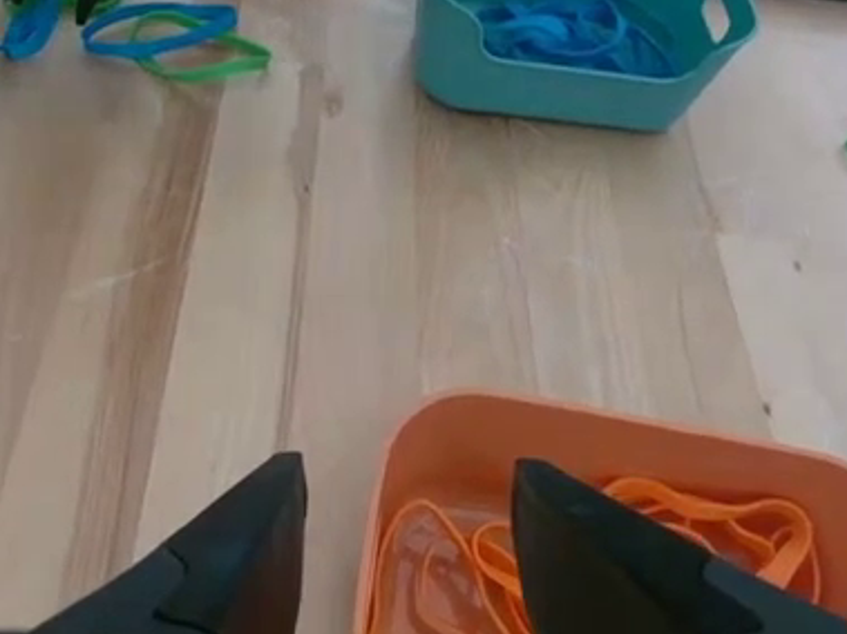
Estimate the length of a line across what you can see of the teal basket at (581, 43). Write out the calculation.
Actual size ≈ 14.5 cm
Opposite edges: (416, 43), (743, 43)
Size in the image = 743 − 416 = 327 px
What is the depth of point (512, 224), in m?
0.323
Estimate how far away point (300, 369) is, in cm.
27.3
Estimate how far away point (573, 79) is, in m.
0.332
